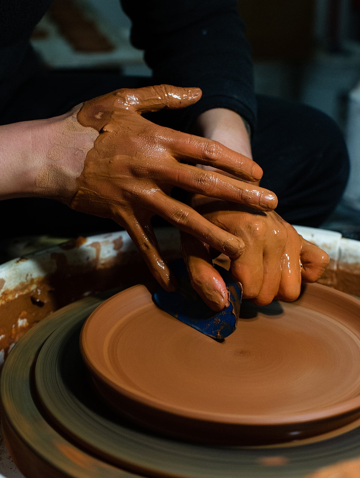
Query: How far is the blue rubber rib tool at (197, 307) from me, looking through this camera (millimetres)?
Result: 587 mm
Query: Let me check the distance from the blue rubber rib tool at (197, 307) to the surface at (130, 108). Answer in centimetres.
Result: 16.8 cm
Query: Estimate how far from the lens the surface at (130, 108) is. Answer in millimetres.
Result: 566 mm
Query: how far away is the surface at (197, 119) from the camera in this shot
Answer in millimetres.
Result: 725 mm
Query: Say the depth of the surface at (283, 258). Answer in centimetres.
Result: 57.5 cm
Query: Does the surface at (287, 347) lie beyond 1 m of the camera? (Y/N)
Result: N
